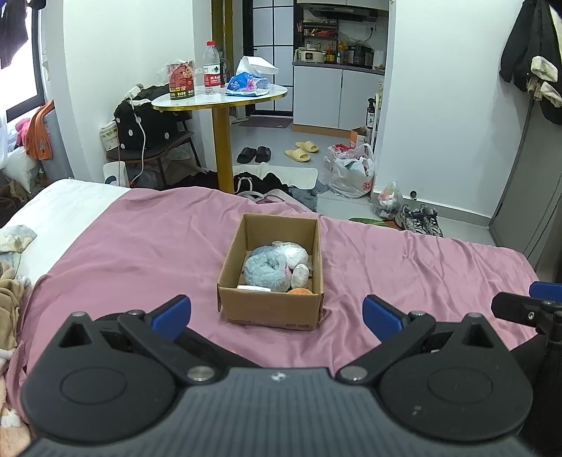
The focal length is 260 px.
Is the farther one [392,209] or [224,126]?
[392,209]

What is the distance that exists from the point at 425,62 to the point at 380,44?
161.9 cm

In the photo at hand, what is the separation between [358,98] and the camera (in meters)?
2.161

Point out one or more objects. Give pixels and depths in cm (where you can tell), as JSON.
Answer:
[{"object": "water bottle", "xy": [211, 68]}, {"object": "fluffy light-blue plush", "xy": [265, 269], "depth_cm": 42.8}, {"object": "cardboard box", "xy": [270, 309], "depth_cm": 37.3}, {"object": "round tabletop", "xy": [220, 100], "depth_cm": 75.4}, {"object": "pink bedsheet", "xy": [141, 246], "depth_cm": 55.9}, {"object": "red canister", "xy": [181, 81], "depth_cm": 77.7}]

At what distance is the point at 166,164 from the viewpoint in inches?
59.33

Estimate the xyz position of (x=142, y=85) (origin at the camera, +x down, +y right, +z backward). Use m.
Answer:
(-0.862, -0.781, -1.183)

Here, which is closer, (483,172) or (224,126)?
(224,126)

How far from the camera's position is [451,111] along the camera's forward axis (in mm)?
1050

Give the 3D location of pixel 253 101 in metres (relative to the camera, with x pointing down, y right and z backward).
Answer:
(-0.429, -0.078, -0.762)

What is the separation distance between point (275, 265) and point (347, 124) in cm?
234.4

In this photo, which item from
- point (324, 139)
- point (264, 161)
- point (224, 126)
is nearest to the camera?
point (224, 126)

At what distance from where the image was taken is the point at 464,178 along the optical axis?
4.081 feet

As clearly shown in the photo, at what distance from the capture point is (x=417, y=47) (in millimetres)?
912

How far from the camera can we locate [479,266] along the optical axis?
481 mm

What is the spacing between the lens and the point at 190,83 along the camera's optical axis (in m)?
0.805

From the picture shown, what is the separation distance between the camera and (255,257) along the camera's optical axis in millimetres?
450

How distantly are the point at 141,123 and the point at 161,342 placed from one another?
4.424ft

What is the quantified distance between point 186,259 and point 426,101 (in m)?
1.343
